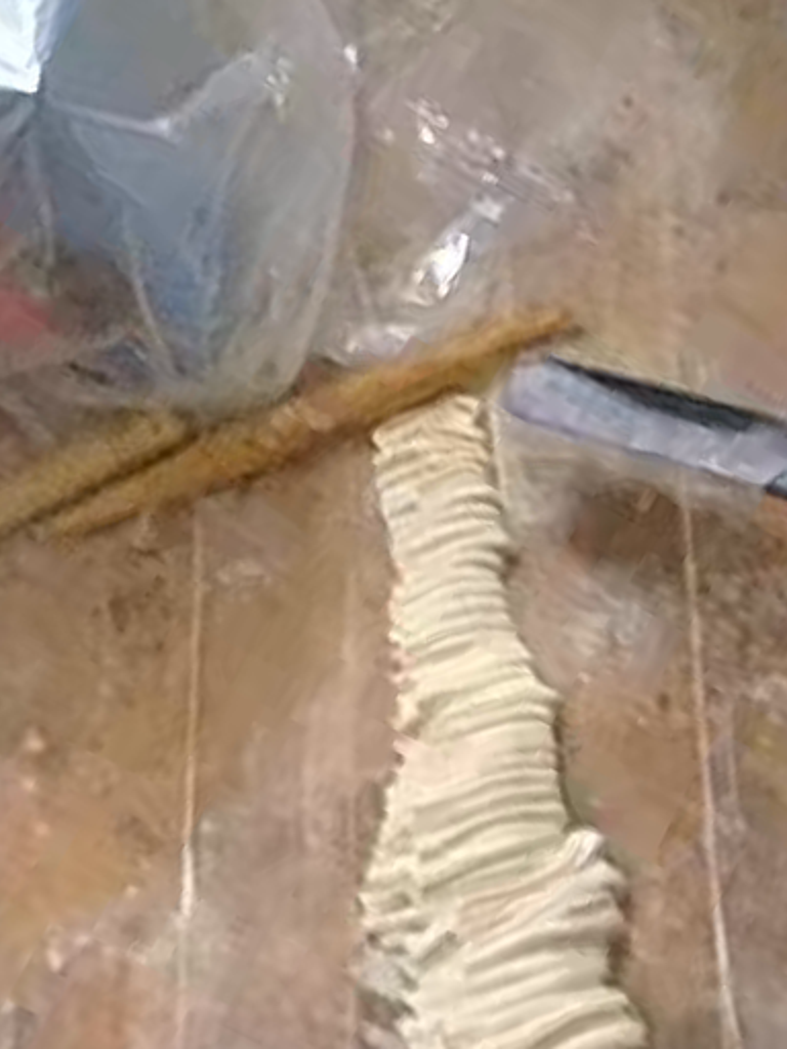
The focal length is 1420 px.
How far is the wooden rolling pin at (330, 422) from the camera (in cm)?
76.3
